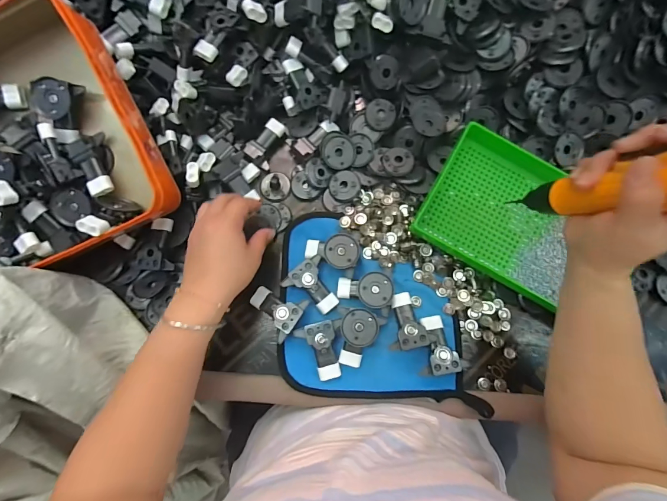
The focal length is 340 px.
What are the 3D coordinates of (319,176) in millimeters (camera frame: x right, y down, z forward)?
(-18, -97, 444)

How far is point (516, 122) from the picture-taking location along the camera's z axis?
1.383 ft

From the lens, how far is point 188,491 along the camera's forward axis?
0.654 m

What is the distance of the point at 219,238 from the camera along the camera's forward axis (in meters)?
0.328

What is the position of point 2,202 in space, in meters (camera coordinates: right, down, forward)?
(-0.341, -0.050, 0.346)

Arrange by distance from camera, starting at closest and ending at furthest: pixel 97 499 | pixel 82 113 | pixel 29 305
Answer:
pixel 97 499, pixel 29 305, pixel 82 113

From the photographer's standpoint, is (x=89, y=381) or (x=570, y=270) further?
(x=89, y=381)

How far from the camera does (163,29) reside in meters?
0.437

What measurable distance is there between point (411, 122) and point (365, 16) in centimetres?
13.3

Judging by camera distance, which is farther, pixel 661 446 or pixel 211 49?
pixel 211 49

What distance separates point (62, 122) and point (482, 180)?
0.493m

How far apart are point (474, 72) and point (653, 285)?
0.347 m

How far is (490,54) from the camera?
0.414 metres

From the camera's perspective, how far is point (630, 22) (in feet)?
1.240

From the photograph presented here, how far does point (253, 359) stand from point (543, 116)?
457mm

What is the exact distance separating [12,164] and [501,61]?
582mm

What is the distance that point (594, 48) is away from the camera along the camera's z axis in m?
0.385

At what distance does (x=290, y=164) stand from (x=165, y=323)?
0.861 feet

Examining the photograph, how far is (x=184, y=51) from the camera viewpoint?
1.352ft

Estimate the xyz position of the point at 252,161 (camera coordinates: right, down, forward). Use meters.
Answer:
(-0.107, -0.118, 0.447)

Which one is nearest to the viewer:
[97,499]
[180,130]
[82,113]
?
[97,499]

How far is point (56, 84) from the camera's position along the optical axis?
36.4cm
